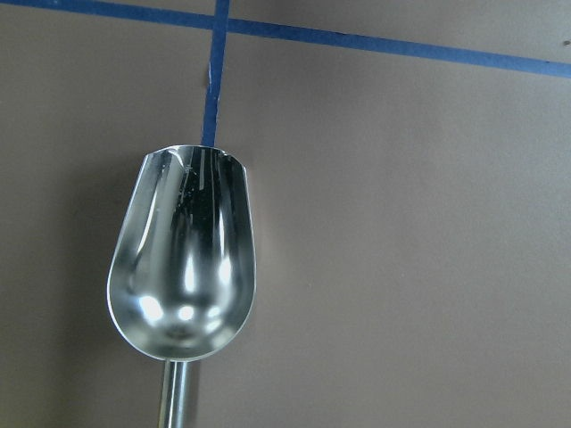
**Can you tell if pixel column 495, row 338 is more than 20 centimetres away from the camera? (yes/no)**
Yes.

**Camera-to-steel scoop at column 182, row 259 range? Answer in cm. No need to be exact. Don't use digits.**
Twenty-nine centimetres.

**Tell me how far into the scene pixel column 166, row 268 sits, measured from the camera. Answer in cm. No need to be exact. Don't use digits.**
Twenty-nine centimetres.

**Please tell me the depth of pixel column 539, row 272 as seen from the camera. Answer in cm. No need to be exact. Don't use digits.**
Thirty-three centimetres.

